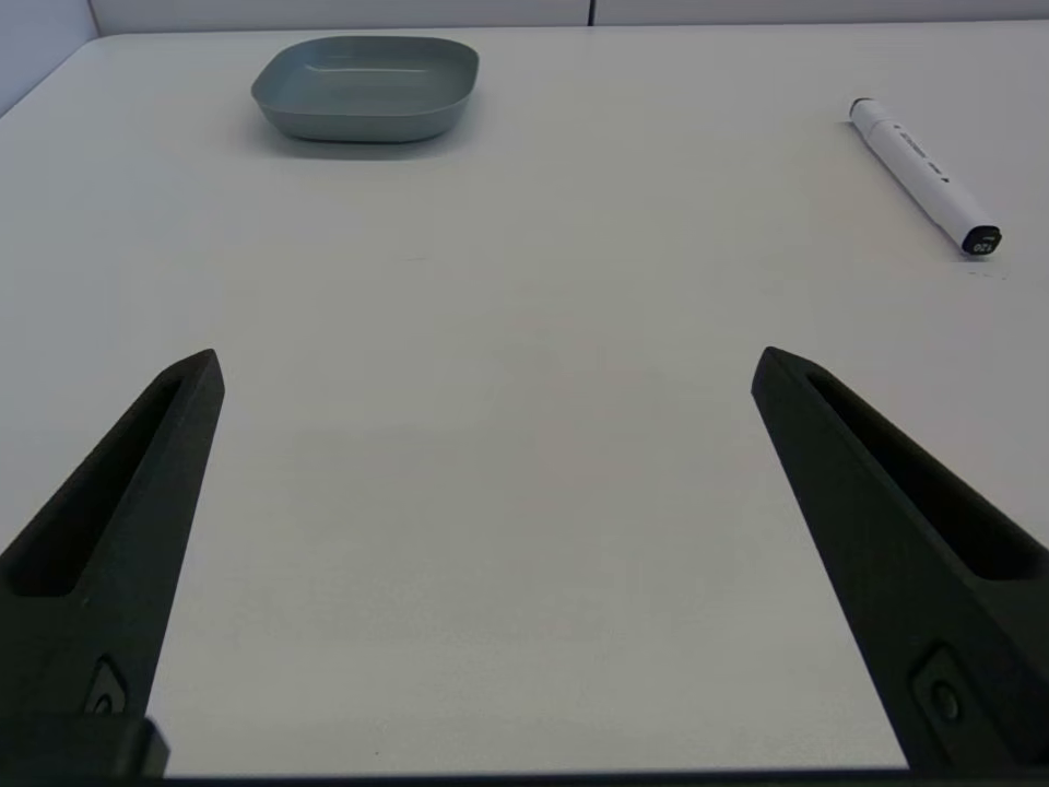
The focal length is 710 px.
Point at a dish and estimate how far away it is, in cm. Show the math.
Pixel: (367, 87)
Opposite edges: (251, 89), (473, 89)
Size in pixels = 473 − 251 = 222 px
Actual size ≈ 13.6 cm
Distance = focal length × actual size / size in pixels = 710 × 13.6 / 222 = 43.5 cm
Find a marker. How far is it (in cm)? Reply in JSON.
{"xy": [923, 174], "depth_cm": 34.7}
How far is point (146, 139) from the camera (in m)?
0.435
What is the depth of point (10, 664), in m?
0.064
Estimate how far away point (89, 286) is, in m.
0.319
